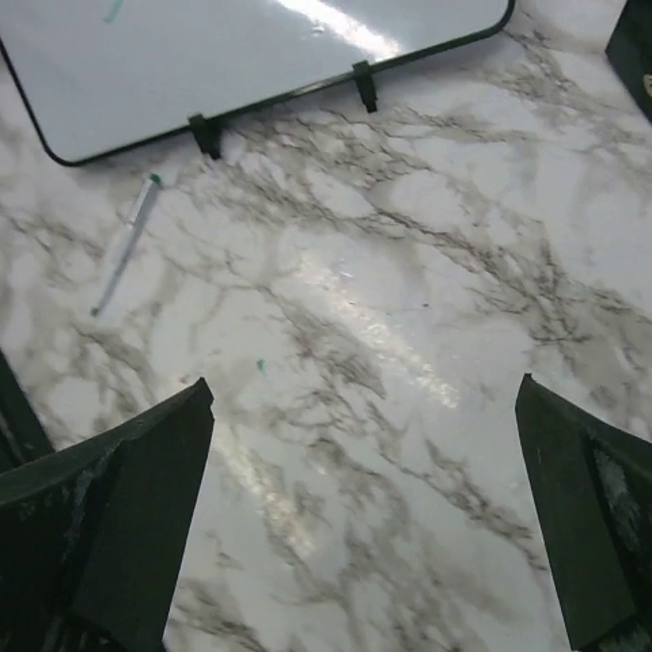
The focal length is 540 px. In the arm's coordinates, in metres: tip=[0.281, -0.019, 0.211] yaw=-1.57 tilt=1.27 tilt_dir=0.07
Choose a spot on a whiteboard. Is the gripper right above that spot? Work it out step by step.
Whiteboard: at (112, 74)
Where the gripper would land: (443, 482)
Gap right in the image: about -0.254 m
Gap up in the image: about 0.332 m
Image right, in the arm's axes = (cos(yaw), sin(yaw)) = (cos(-1.57), sin(-1.57)) = (0.001, -1.000)
Image up, in the arm's axes = (-sin(yaw), cos(yaw)) = (1.000, 0.001)
Move = gap right * image right + gap up * image up = -0.254 * (0.001, -1.000) + 0.332 * (1.000, 0.001) = (0.332, 0.254) m
Target = tip + move = (0.281, -0.019) + (0.332, 0.254) = (0.613, 0.235) m
Distance to move = sqrt(0.332^2 + 0.254^2) = 0.418 m
Lined up (within 0.02 m)? 0.418 >= 0.02, so no
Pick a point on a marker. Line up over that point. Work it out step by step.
Marker: at (141, 207)
Where the gripper would land: (443, 482)
Gap right in the image: about -0.254 m
Gap up in the image: about 0.242 m
Image right, in the arm's axes = (cos(yaw), sin(yaw)) = (cos(-1.57), sin(-1.57)) = (0.001, -1.000)
Image up, in the arm's axes = (-sin(yaw), cos(yaw)) = (1.000, 0.001)
Move = gap right * image right + gap up * image up = -0.254 * (0.001, -1.000) + 0.242 * (1.000, 0.001) = (0.242, 0.254) m
Target = tip + move = (0.281, -0.019) + (0.242, 0.254) = (0.523, 0.235) m
Distance to move = sqrt(0.242^2 + 0.254^2) = 0.351 m
Lined up already (within 0.02 m)? 0.351 >= 0.02, so no
